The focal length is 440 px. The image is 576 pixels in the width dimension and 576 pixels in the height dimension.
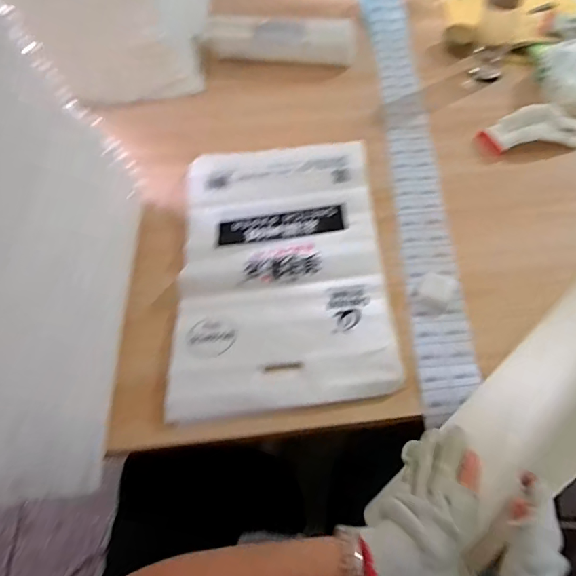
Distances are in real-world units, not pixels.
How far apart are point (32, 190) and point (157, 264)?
8.70 inches

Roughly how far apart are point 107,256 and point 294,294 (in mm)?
258

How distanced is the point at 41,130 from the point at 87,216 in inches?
4.64

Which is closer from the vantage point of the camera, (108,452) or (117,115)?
(108,452)

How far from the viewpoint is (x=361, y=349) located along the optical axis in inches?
23.52

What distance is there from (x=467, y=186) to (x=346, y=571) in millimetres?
566

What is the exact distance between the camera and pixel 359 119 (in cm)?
81.2

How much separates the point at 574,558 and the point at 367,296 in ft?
2.53

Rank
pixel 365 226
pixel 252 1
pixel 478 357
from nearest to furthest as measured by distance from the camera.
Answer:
pixel 478 357, pixel 365 226, pixel 252 1

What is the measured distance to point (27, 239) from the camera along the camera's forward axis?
52.0 cm

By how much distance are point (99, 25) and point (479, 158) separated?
0.68m

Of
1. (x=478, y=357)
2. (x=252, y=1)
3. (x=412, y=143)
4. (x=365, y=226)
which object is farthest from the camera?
(x=252, y=1)

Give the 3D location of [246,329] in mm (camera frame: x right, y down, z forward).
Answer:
(-49, 52, 645)

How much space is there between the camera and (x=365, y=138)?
2.577ft

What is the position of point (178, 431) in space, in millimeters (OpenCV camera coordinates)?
(-129, 175, 620)

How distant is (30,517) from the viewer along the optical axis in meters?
1.37

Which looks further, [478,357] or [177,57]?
[177,57]

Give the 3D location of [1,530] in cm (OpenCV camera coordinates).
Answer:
(-70.6, 60.1, 136.0)

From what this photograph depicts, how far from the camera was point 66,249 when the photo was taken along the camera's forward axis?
0.58 m

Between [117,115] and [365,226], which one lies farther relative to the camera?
[117,115]

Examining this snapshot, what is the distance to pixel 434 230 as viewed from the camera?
26.78 inches

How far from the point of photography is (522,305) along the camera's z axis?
1.927ft

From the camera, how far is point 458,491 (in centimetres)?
42.7
